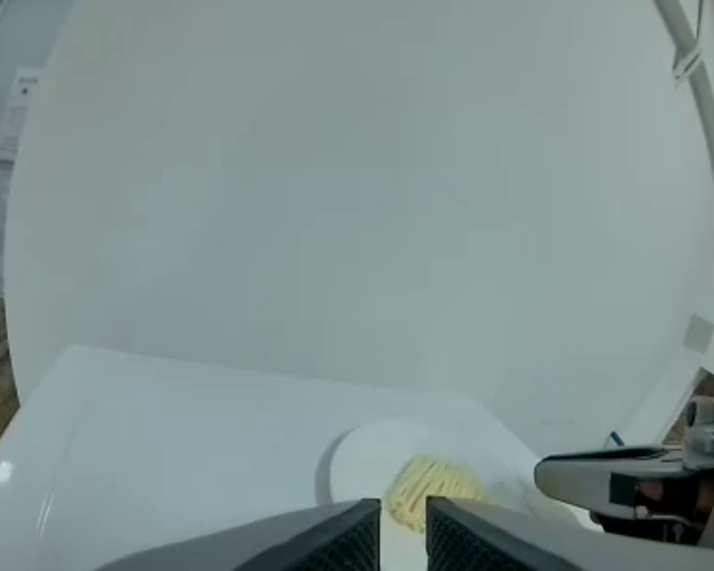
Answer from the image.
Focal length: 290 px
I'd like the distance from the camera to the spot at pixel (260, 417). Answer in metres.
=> 0.189 metres.
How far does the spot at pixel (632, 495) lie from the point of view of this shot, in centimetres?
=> 8.3 centimetres.
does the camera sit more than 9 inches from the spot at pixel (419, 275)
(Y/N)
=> Y.
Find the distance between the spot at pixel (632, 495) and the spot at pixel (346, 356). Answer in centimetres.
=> 27.9 centimetres.
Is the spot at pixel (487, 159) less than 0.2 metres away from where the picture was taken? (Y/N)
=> N.
